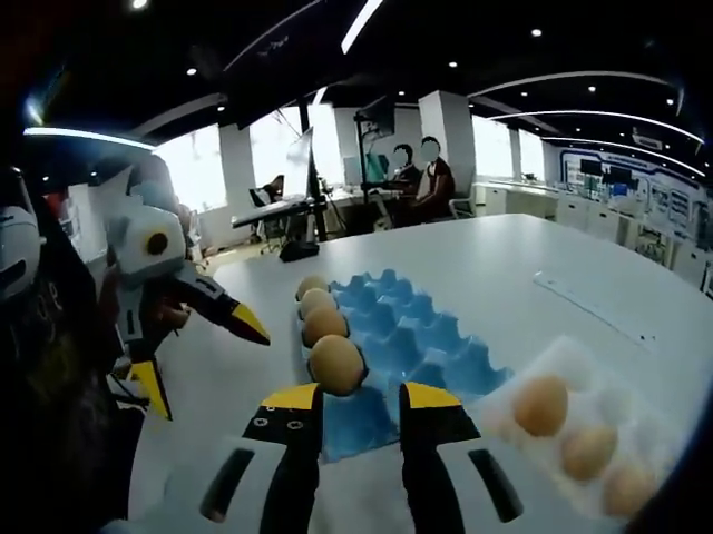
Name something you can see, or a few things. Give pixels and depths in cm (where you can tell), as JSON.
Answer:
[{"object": "blue tray", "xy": [418, 334], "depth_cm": 19.7}, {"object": "white tray", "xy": [579, 368]}]

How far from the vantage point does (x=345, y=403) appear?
147 mm

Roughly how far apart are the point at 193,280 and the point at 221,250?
14.786 ft

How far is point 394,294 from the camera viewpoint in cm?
28.4

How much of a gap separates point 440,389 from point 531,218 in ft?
3.299

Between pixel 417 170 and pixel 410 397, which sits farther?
pixel 417 170

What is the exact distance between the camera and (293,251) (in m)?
0.538

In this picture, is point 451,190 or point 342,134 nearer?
point 451,190

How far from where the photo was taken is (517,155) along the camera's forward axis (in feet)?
15.243

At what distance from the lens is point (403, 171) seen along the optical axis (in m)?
2.365

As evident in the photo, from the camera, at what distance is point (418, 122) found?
160.92 inches

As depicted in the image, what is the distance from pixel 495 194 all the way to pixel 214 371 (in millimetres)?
3311

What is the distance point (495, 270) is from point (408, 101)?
509.8 cm

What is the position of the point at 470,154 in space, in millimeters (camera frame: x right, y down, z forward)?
(2033, -2241, 3604)

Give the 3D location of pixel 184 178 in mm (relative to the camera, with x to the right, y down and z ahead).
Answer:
(-3466, -1889, 3356)

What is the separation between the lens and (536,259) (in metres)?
0.395

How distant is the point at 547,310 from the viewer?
0.241 metres

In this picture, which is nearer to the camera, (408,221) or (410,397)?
(410,397)
